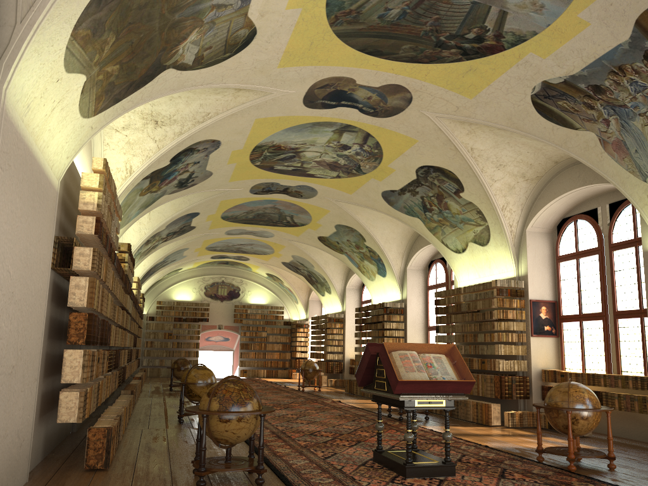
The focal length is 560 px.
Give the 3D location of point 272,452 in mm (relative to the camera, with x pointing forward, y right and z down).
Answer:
(9927, -913, 3513)

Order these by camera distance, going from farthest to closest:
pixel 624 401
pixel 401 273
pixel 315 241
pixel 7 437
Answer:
pixel 315 241
pixel 401 273
pixel 624 401
pixel 7 437

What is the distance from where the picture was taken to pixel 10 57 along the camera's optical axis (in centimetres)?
530

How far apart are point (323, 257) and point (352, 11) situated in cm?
2042

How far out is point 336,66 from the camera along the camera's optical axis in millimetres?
11245

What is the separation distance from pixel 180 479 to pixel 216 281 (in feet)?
102

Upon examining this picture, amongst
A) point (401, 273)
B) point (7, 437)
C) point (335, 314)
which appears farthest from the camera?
point (335, 314)

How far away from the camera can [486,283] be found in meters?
15.7

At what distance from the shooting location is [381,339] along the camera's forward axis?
891 inches

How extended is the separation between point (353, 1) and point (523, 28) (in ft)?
9.78

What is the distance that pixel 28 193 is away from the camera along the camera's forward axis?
6501 mm

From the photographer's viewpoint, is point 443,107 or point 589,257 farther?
point 589,257

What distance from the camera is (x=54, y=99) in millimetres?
6637

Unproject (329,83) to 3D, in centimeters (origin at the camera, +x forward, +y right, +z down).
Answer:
(1196, 11, -364)

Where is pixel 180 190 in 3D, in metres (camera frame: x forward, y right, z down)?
(16.93, -4.32, -1.93)

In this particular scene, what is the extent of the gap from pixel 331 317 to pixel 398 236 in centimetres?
931

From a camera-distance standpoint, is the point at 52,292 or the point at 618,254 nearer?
the point at 52,292

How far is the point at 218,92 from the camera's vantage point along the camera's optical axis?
11527 millimetres

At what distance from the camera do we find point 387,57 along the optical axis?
10.9 metres

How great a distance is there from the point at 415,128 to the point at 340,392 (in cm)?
1534

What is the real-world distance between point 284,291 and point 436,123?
27.4m

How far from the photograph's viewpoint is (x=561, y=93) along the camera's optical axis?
10.8m

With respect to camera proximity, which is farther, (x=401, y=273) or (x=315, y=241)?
(x=315, y=241)
